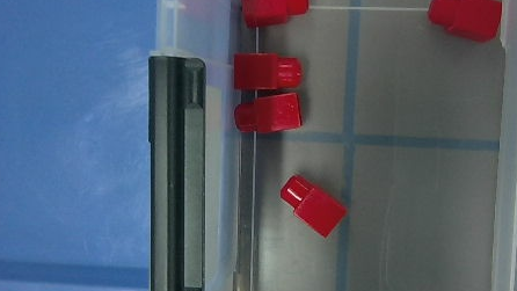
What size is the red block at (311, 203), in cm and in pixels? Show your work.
True size ≈ 5.6 cm
Endpoints: (285, 183), (336, 224)
Size in the image = √((336 − 285)² + (224 − 183)²) = 65 px
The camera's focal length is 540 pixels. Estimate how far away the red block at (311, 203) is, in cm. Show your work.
Distance = focal length × true size ÷ size in the image = 540 × 5.6 ÷ 65 = 46.5 cm
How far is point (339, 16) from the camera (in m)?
0.486
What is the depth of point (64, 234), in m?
0.511
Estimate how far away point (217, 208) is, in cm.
42.6
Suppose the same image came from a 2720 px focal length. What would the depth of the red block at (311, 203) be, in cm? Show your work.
Distance = focal length × true size ÷ size in the image = 2720 × 5.6 ÷ 65 = 234.3 cm
